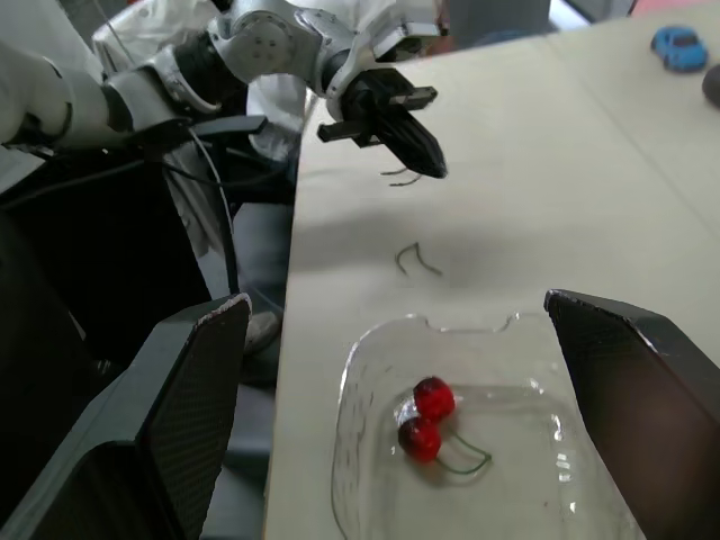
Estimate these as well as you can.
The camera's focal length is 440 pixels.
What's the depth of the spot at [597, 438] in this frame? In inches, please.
3.2 inches
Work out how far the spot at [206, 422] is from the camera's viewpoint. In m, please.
0.073 meters
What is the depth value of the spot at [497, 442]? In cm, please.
30.6 centimeters
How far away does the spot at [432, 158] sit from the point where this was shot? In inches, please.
14.0 inches
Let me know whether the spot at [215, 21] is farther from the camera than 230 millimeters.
Yes
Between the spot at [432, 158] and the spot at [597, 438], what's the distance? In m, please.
0.303 meters
